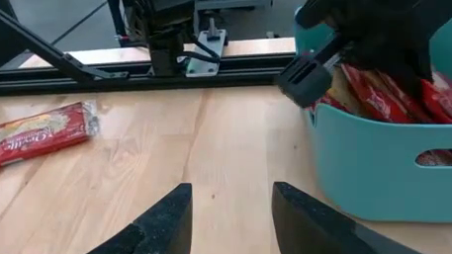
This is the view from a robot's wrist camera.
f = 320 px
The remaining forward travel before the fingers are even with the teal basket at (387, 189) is 12 cm.
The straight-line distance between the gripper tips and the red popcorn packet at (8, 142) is 41 cm.
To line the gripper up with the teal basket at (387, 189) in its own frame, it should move 13 cm to the right and 6 cm down.
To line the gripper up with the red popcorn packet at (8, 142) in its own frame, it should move 27 cm to the left and 10 cm down.
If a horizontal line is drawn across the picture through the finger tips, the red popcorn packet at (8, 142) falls above it.
